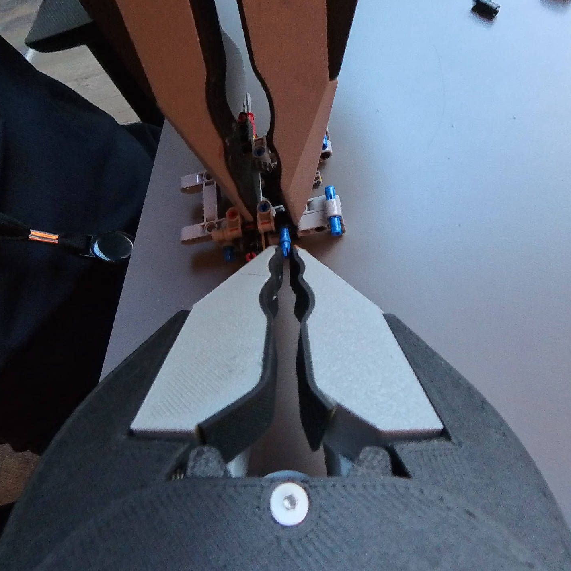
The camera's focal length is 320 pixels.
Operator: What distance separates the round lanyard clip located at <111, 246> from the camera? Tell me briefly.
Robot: The camera is separated from the round lanyard clip located at <111, 246> by 22.7cm.
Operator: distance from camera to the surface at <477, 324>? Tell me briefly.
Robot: The surface at <477, 324> is at a depth of 13.6cm.
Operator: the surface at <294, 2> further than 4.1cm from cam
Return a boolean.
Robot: true
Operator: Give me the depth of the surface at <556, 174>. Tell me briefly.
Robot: The surface at <556, 174> appears at a camera distance of 14.4cm.
